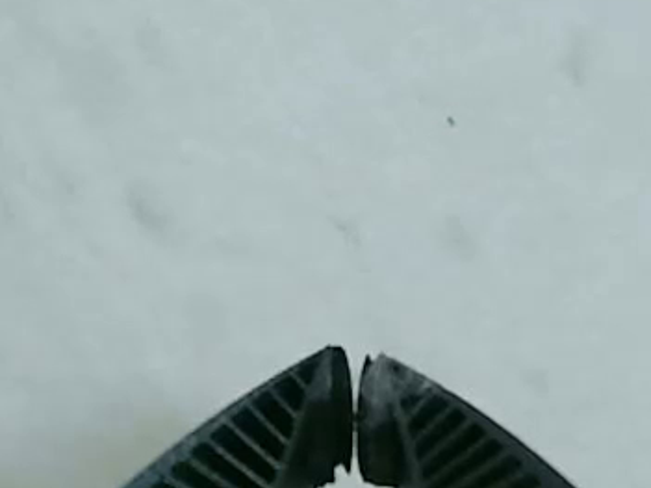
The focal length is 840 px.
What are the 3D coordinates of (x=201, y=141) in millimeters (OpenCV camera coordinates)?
(-27, -22, 188)

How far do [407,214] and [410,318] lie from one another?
2.4 cm

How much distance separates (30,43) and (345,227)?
80 mm

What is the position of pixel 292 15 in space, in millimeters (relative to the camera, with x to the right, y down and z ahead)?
(-8, -54, 201)

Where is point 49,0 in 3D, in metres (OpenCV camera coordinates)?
(-0.061, -0.054, 0.197)

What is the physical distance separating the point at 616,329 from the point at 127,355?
10.7cm

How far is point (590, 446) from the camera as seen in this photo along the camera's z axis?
0.177m

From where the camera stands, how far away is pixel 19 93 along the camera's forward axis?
0.618ft

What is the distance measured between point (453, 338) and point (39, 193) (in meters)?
0.092

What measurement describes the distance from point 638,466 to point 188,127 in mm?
123

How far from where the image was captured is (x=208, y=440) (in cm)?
11.1

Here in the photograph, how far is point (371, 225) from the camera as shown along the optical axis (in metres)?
0.186

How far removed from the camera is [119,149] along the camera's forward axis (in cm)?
18.6

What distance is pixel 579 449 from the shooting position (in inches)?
6.93

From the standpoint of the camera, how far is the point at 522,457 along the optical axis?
0.103 metres

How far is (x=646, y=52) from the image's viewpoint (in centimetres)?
21.1

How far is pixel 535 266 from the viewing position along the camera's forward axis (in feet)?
0.619

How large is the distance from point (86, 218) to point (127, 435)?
0.046 meters
